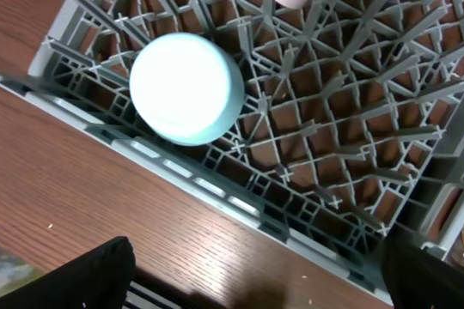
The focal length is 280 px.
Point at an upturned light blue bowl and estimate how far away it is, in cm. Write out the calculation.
Position in the image: (186, 88)
Edge pixels: (140, 52), (231, 125)
Span in pixels = √((231 − 140)² + (125 − 52)²) = 117 px
Actual span ≈ 11.1 cm
Depth = focal length × actual span ÷ span in pixels = 280 × 11.1 ÷ 117 = 26.6 cm
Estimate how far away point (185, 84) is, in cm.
26.3
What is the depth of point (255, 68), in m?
0.346
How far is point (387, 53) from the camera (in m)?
0.342
